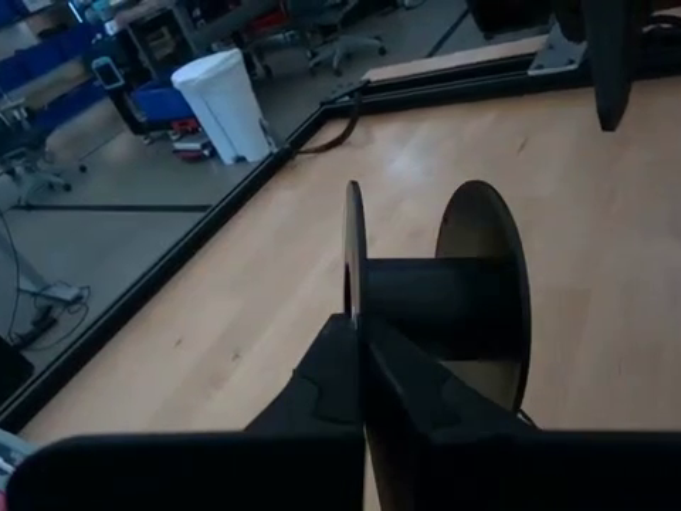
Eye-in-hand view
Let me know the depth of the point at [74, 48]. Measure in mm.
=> That's 4660 mm.
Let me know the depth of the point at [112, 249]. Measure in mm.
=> That's 2577 mm.
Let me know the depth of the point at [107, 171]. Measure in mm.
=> That's 3870 mm.
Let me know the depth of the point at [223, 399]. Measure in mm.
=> That's 327 mm.
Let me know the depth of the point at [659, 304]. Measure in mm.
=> That's 271 mm.
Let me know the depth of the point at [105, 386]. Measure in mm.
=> That's 385 mm.
